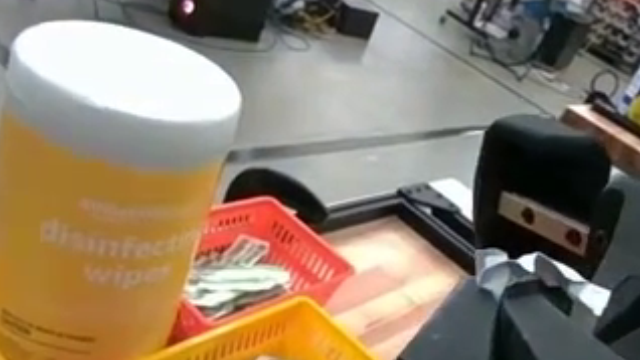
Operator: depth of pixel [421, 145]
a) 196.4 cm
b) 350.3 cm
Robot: b
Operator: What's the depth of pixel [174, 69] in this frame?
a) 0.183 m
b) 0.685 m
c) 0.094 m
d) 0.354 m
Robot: d
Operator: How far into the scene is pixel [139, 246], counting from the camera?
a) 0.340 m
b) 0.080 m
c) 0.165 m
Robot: a
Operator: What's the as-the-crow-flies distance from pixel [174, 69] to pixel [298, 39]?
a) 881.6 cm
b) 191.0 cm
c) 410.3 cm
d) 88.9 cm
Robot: c
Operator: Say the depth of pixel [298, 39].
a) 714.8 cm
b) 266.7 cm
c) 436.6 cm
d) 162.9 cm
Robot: c
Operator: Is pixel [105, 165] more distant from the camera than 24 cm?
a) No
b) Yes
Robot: b
